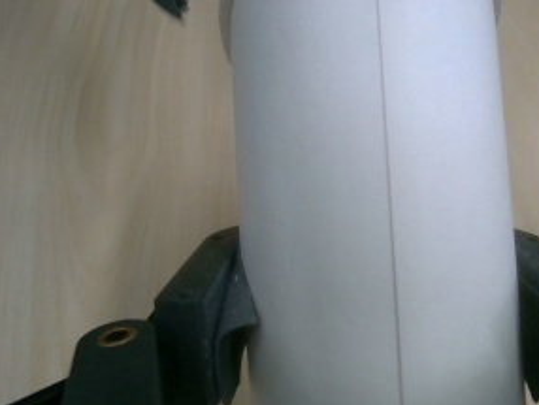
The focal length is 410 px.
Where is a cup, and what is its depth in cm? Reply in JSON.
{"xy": [377, 234], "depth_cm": 6.7}
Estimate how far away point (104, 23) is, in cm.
19.4
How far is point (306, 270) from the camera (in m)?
0.069
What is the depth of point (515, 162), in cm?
25.3
